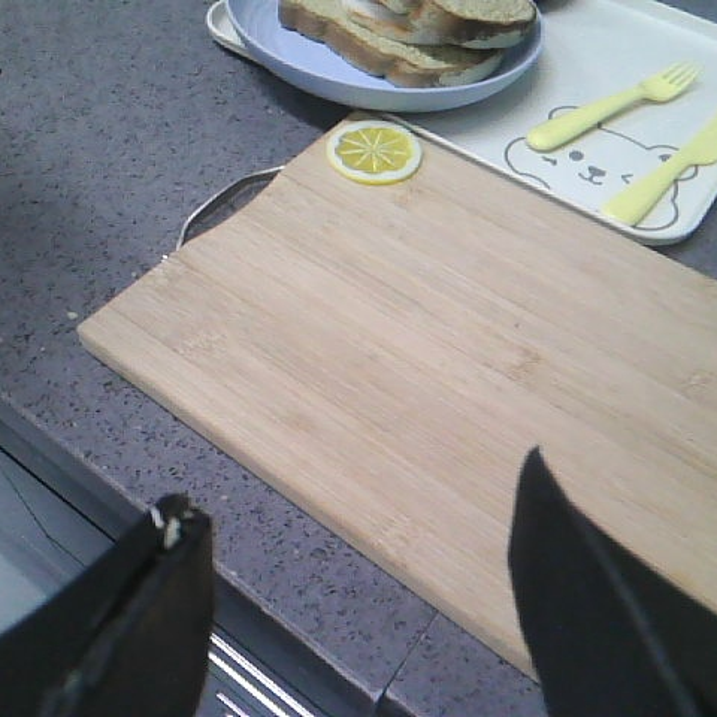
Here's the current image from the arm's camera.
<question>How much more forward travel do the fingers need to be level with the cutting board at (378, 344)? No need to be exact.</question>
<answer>Approx. 25 centimeters</answer>
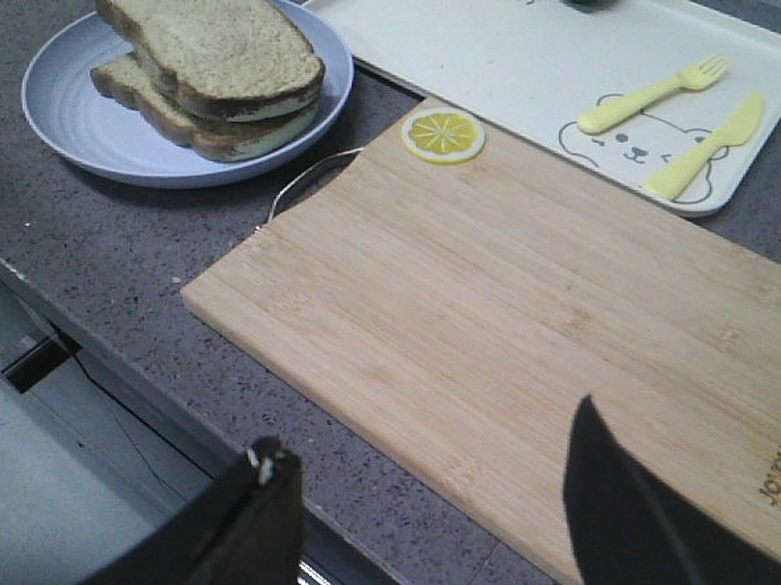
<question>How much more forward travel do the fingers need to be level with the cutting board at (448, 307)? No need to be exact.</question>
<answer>Approx. 24 centimeters</answer>
